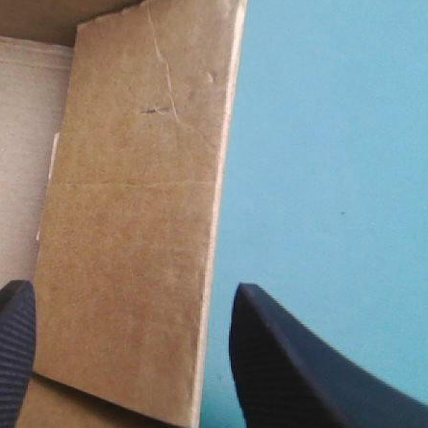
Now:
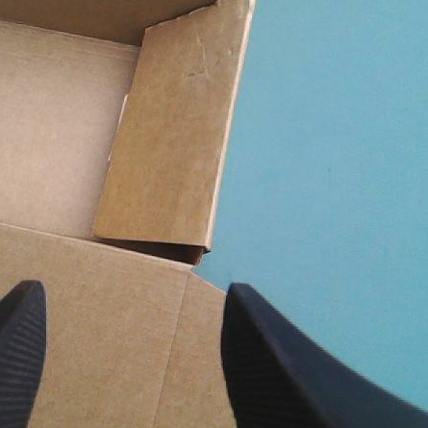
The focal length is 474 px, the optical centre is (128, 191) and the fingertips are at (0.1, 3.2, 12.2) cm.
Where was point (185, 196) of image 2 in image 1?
[152, 330]
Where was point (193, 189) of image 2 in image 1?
[165, 321]
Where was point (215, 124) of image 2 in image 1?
[195, 207]
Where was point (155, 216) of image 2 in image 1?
[108, 356]
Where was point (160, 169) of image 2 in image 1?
[111, 272]
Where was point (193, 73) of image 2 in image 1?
[154, 110]
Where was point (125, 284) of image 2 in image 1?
out of view
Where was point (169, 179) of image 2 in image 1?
[127, 293]
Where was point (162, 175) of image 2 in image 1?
[115, 283]
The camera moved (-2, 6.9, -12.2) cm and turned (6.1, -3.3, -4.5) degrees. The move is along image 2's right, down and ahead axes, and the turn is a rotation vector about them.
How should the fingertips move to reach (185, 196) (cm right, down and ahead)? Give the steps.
Match in image 1: (152, 330)
Lens distortion: small
Corrected for the turn = (152, 330) rotated by (-6.1, 3.3, 4.5) degrees = (167, 390)
Parallax in y = 390 - 196 = 194 px
Pixels from centre = 390 - 191 = 199 px
Depth = (focal length * move down - pixels from centre * move ahead) / parallax = (474 * 6.9 - 199 * (-12.2)) / 194 = (3270.6 - (-2427.8)) / 194 = 5698.4 / 194 = 29.4 cm
Right of the camera = (x - centre x) * depth / focal length = (185 - 128) * 29.4 / 474 = 3.5 cm
Down from the camera = (y - centre y) * depth / focal length = (196 - 191) * 29.4 / 474 = 0.3 cm
Offset = (right, down, depth) - fingertips = (3.5, 0.3, 29.4) - (0.1, 3.2, 12.2) = (3.4, -2.9, 17.2) cm
If I closed now, would that point be between the fingertips? no
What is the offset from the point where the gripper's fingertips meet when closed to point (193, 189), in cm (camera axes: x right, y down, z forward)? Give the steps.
Match in image 1: (165, 321)
Lens distortion: small
Corrected for the turn = (165, 321) rotated by (-6.1, 3.3, 4.5) degrees = (182, 382)
Parallax in y = 382 - 189 = 193 px
Pixels from centre = 382 - 191 = 191 px
Depth = (focal length * move down - pixels from centre * move ahead) / parallax = (474 * 6.9 - 191 * (-12.2)) / 193 = (3270.6 - (-2330.2)) / 193 = 5600.8 / 193 = 29.0 cm
Right of the camera = (x - centre x) * depth / focal length = (193 - 128) * 29.0 / 474 = 4.0 cm
Down from the camera = (y - centre y) * depth / focal length = (189 - 191) * 29.0 / 474 = -0.1 cm
Offset = (right, down, depth) - fingertips = (4.0, -0.1, 29.0) - (0.1, 3.2, 12.2) = (3.9, -3.3, 16.8) cm
If I closed now, would that point be between the fingertips? no
